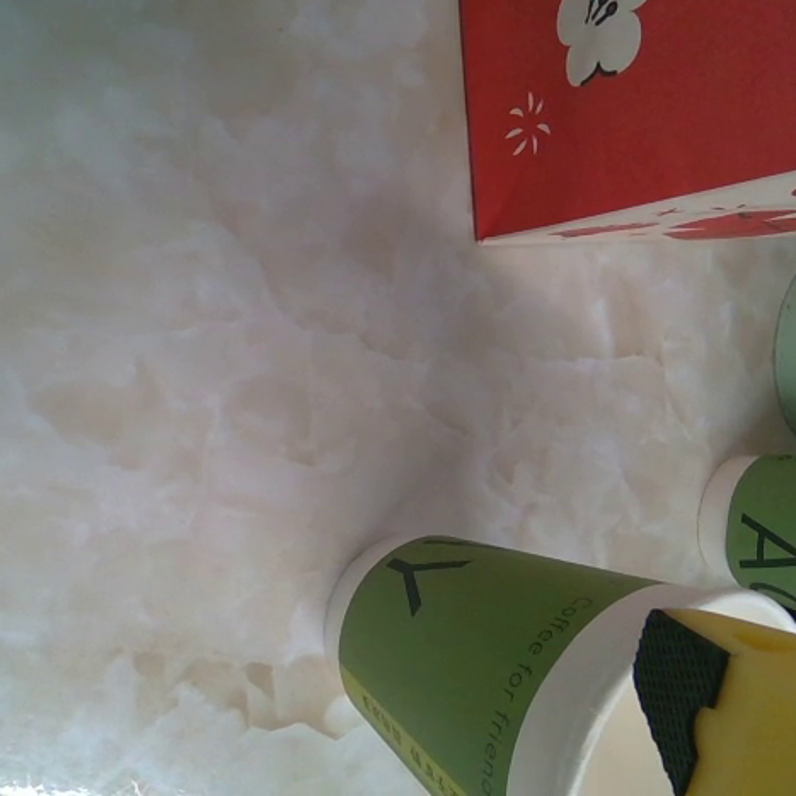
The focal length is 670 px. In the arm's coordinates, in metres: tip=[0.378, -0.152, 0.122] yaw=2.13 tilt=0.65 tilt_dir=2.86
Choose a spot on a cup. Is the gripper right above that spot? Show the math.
Cup: at (483, 658)
Spot straight below the gripper: (117, 501)
Gap right in the picture ≈ 0.063 m
Gap up in the picture ≈ -0.029 m
Picture right, in the arm's axes = (cos(yaw), sin(yaw)) = (cos(2.13), sin(2.13)) = (-0.531, 0.848)
Picture up, in the arm's axes = (-sin(yaw), cos(yaw)) = (-0.848, -0.531)
Move = gap right · picture right + gap up · picture up = 0.063 · (-0.531, 0.848) + (-0.029) · (-0.848, -0.531) = (-0.009, 0.069) m
Target = tip + move = (0.378, -0.152) + (-0.009, 0.069) = (0.369, -0.083) m
Distance to move = √((-0.009)² + 0.069²) = 0.070 m
Lined up (within 0.02 m)? 0.070 ≥ 0.02, so no
